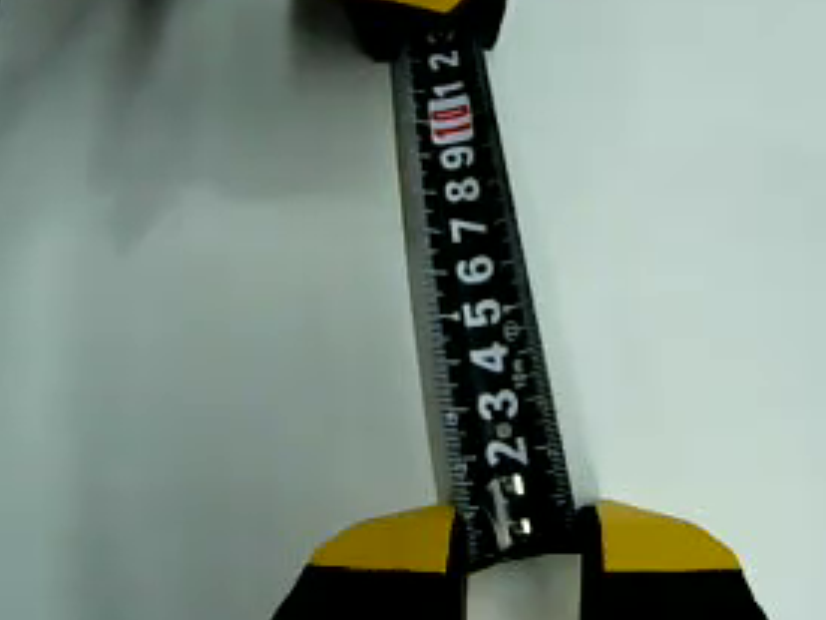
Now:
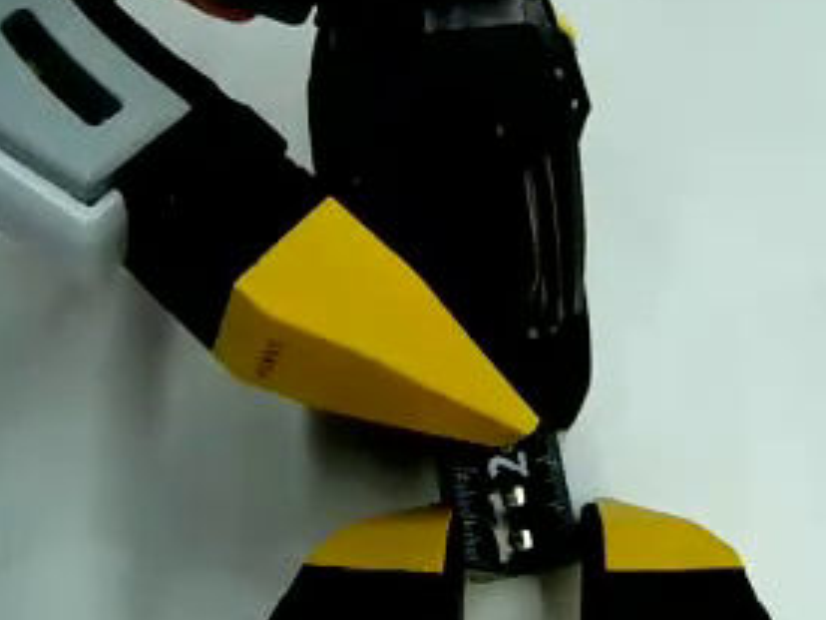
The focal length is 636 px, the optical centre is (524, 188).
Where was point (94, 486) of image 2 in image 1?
[87, 149]
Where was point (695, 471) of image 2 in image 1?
[594, 94]
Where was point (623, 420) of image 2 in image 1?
[536, 55]
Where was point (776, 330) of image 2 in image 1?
[666, 5]
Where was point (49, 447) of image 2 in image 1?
[47, 131]
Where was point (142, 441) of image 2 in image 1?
[133, 104]
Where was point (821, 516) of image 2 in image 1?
[702, 140]
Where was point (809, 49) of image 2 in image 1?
out of view
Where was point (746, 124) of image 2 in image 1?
out of view
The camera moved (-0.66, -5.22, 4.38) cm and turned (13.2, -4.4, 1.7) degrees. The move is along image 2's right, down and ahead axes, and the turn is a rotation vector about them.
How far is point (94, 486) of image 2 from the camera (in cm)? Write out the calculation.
In image 1: (87, 149)
Lens distortion: too large to triangulate
Depth by eye ≈ 13.4 cm
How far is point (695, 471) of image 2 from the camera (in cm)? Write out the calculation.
In image 1: (594, 94)
Lens distortion: too large to triangulate
Depth by eye ≈ 13.3 cm
